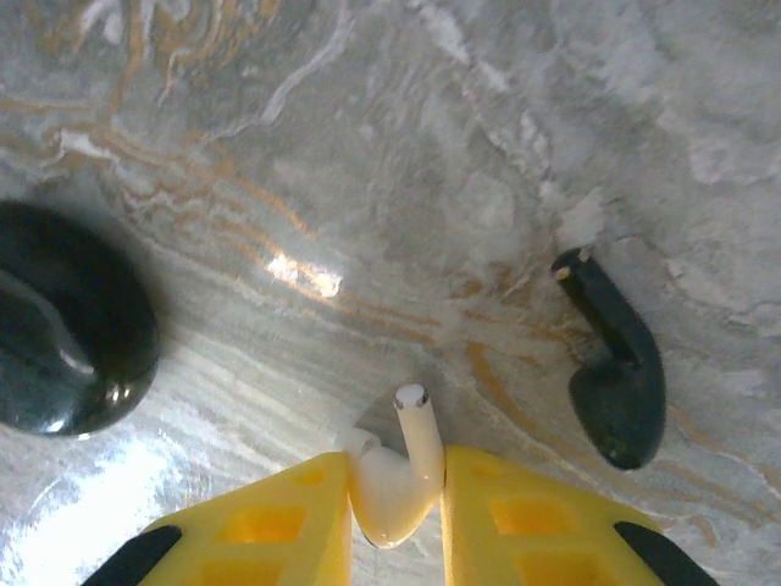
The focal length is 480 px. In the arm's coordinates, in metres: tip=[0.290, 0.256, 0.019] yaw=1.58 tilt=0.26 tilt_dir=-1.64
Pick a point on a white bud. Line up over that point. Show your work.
White bud: at (391, 498)
Where the gripper would land: (397, 473)
Error right in the image ≈ 0.001 m
Error up in the image ≈ 0.002 m
Image right, in the arm's axes = (cos(yaw), sin(yaw)) = (cos(1.58), sin(1.58)) = (-0.009, 1.000)
Image up, in the arm's axes = (-sin(yaw), cos(yaw)) = (-1.000, -0.009)
Move = error right × image right + error up × image up = 0.001 × (-0.009, 1.000) + 0.002 × (-1.000, -0.009) = (-0.002, 0.001) m
New position = tip + move = (0.290, 0.256) + (-0.002, 0.001) = (0.288, 0.257) m
Length of the move = √((-0.002)² + 0.001²) = 0.002 m
Lined up before moving (within 0.02 m)? 0.002 < 0.02, so yes
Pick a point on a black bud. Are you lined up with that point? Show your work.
Black bud: at (616, 372)
Where the gripper would land: (397, 473)
Error right in the image ≈ 0.034 m
Error up in the image ≈ 0.032 m
Image right, in the arm's axes = (cos(yaw), sin(yaw)) = (cos(1.58), sin(1.58)) = (-0.009, 1.000)
Image up, in the arm's axes = (-sin(yaw), cos(yaw)) = (-1.000, -0.009)
Move = error right × image right + error up × image up = 0.034 × (-0.009, 1.000) + 0.032 × (-1.000, -0.009) = (-0.032, 0.034) m
New position = tip + move = (0.290, 0.256) + (-0.032, 0.034) = (0.258, 0.290) m
Length of the move = √((-0.032)² + 0.034²) = 0.047 m
Lined up (within 0.02 m)? 0.047 ≥ 0.02, so no
